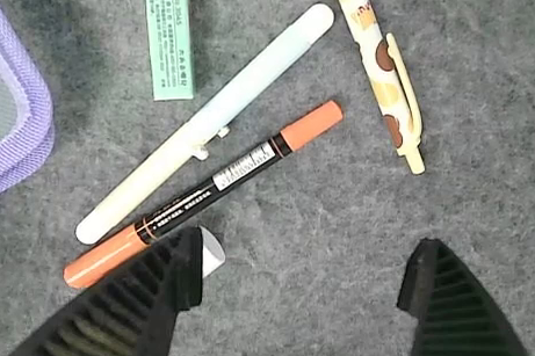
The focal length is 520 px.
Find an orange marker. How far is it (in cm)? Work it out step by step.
Pixel: (205, 194)
Opposite edges: (65, 282), (338, 104)
Size in the image = √((338 - 65)² + (282 - 104)²) = 326 px
True size ≈ 14.1 cm
Distance from the camera = focal length · true size / size in the image = 520 · 14.1 / 326 = 22.5 cm
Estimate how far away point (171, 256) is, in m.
0.116
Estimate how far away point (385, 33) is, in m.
0.214
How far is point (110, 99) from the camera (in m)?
0.223
